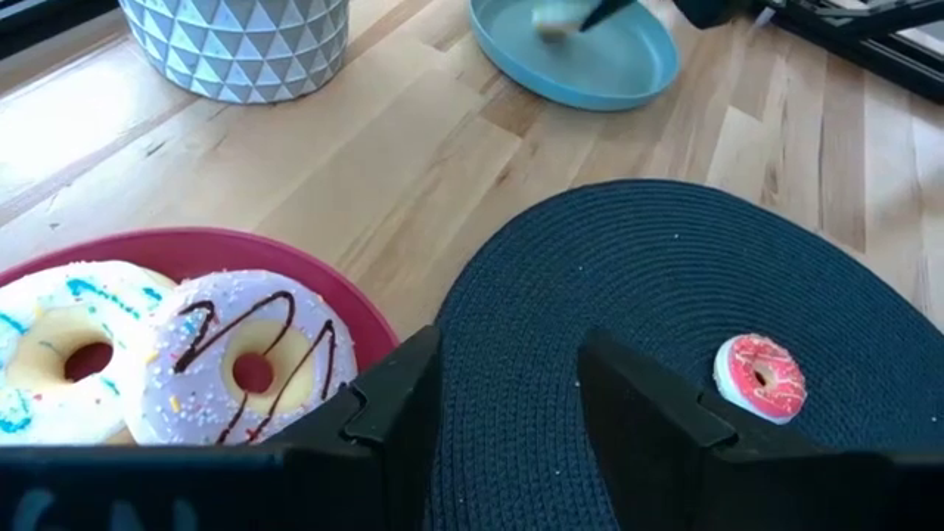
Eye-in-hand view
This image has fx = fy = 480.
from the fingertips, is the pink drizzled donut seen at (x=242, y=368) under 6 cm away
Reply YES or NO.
NO
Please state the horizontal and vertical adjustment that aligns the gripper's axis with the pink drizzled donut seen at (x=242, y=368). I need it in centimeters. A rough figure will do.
10 cm left / 4 cm down
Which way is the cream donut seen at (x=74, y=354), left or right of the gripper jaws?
left
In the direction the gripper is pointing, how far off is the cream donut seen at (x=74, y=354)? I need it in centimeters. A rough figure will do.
7 cm
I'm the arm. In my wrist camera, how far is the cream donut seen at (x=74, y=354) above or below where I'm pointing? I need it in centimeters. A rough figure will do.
4 cm down
